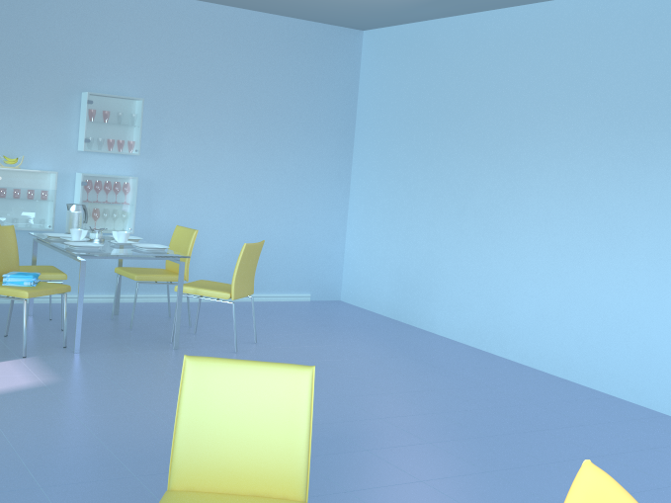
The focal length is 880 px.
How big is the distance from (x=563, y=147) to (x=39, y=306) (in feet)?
13.0

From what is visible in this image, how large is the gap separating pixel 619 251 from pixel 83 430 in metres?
3.28

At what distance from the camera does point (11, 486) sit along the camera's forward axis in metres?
3.11

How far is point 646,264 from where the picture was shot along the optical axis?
516 cm

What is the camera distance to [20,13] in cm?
633

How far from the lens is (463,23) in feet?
22.3

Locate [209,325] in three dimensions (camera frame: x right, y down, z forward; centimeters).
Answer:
(-92, 54, 641)

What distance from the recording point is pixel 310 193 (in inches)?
310

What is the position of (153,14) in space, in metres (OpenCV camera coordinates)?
(-1.46, -1.90, 6.88)

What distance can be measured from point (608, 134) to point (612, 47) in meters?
0.57

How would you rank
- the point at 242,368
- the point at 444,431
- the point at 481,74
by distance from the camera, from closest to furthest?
the point at 242,368
the point at 444,431
the point at 481,74

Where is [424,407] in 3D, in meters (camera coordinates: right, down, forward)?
(0.47, 0.82, 4.70)

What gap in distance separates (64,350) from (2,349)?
13.9 inches

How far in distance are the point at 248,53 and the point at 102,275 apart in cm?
222

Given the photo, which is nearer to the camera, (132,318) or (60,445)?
(60,445)

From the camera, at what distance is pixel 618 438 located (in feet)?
14.7

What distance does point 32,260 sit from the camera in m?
6.11

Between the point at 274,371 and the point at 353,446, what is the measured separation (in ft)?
5.75

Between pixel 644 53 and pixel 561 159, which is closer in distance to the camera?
pixel 644 53

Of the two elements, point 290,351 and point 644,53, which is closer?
point 644,53

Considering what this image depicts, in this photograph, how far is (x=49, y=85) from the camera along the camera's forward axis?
21.4 feet

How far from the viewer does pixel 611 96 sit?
5495 mm

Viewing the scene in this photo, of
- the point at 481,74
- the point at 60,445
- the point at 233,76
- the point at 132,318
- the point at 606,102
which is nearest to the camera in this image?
the point at 60,445
